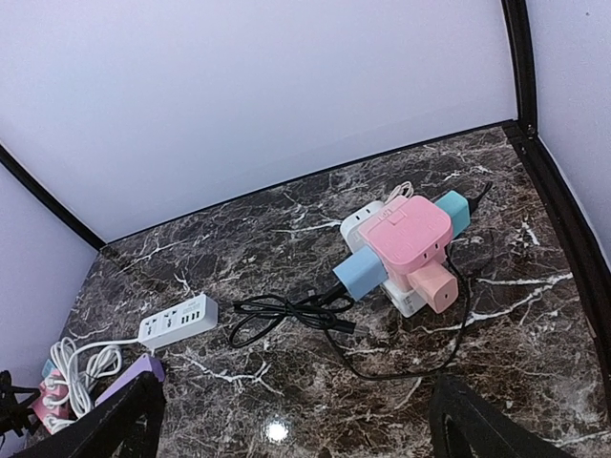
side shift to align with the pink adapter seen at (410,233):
9 cm right.
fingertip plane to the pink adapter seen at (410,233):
17 cm.
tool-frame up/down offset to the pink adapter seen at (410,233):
3 cm down.
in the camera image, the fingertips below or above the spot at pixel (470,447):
Above.
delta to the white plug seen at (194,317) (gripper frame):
16 cm left, 24 cm down, 30 cm forward.
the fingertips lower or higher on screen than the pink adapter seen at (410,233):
Lower.
